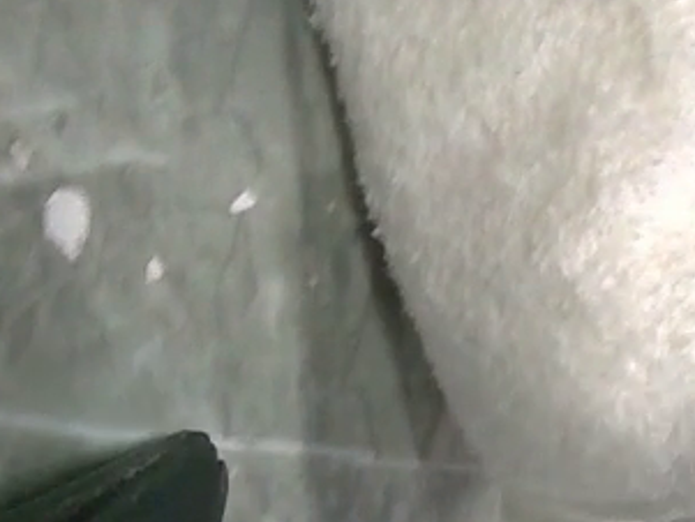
What distance is the spot at pixel (361,26) from the camera at? Answer in inches. Reply in plain English.
Estimated at 6.1 inches.
the depth at the spot at pixel (248,142)? Answer in inches. Reply in plain English.
The spot at pixel (248,142) sits about 6.2 inches away.
Does the spot at pixel (181,488) or the spot at pixel (536,442) sit farther from the camera? Reply in plain English.
The spot at pixel (536,442) is farther.
Depth reading at the spot at pixel (386,15)? Answer in inches. Reply in plain English.
Approximately 6.1 inches.
depth from camera for the spot at pixel (333,209)
Answer in inches. Reply in plain English.
Somewhere near 6.8 inches.
Determine whether the spot at pixel (580,192) is positioned at a distance of less than 3.9 inches from the camera. Answer yes or no.
no
